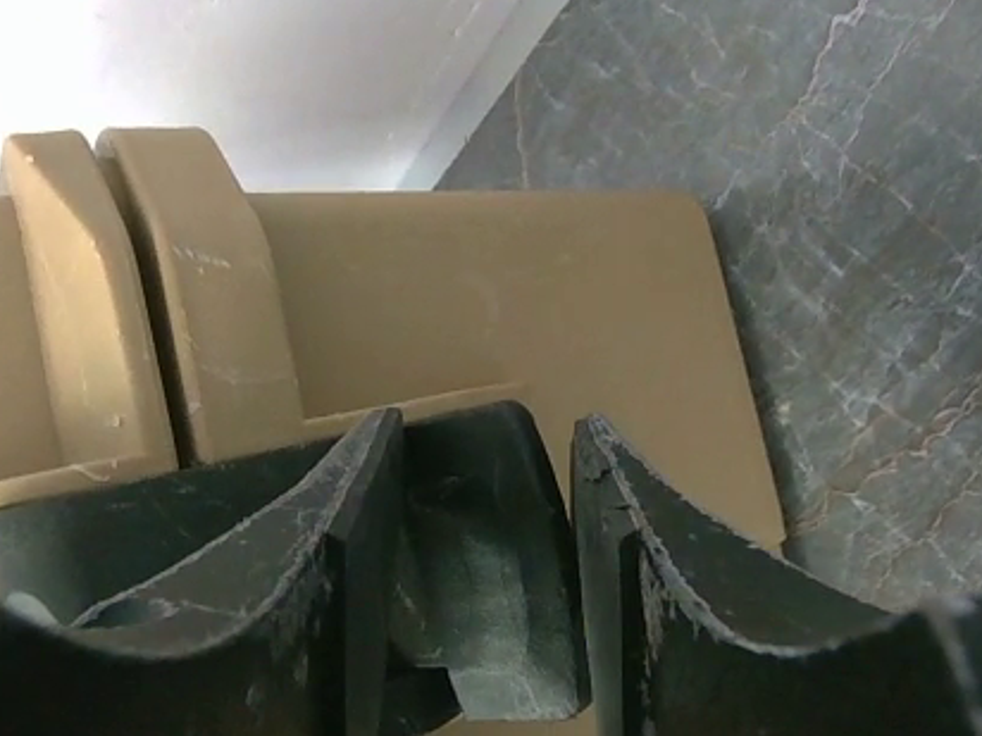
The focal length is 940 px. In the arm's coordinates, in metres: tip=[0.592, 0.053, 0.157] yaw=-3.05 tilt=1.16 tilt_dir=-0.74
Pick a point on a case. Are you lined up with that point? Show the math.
Case: at (523, 298)
Where the gripper would land if lowered straight down: (480, 435)
Gap right in the image ≈ -0.061 m (measured parallel to the ground, though from here the point appears right of the landing spot)
Gap up in the image ≈ 0.013 m
Image right, in the arm's axes = (cos(yaw), sin(yaw)) = (cos(-3.05), sin(-3.05)) = (-0.996, -0.091)
Image up, in the arm's axes = (-sin(yaw), cos(yaw)) = (0.091, -0.996)
Move = gap right × image right + gap up × image up = -0.061 × (-0.996, -0.091) + 0.013 × (0.091, -0.996) = (0.062, -0.007) m
New position = tip + move = (0.592, 0.053) + (0.062, -0.007) = (0.654, 0.046) m
Length of the move = √(0.062² + (-0.007)²) = 0.062 m
Lined up (within 0.02 m)? 0.062 ≥ 0.02, so no
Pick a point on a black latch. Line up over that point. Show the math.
Black latch: at (494, 584)
Where the gripper would land if lowered straight down: (480, 435)
Gap right in the image ≈ 0.013 m
Gap up in the image ≈ -0.019 m
Image right, in the arm's axes = (cos(yaw), sin(yaw)) = (cos(-3.05), sin(-3.05)) = (-0.996, -0.091)
Image up, in the arm's axes = (-sin(yaw), cos(yaw)) = (0.091, -0.996)
Move = gap right × image right + gap up × image up = 0.013 × (-0.996, -0.091) + (-0.019) × (0.091, -0.996) = (-0.015, 0.018) m
New position = tip + move = (0.592, 0.053) + (-0.015, 0.018) = (0.577, 0.071) m
Length of the move = √((-0.015)² + 0.018²) = 0.023 m
Lined up before moving (within 0.02 m)? 0.023 ≥ 0.02, so no
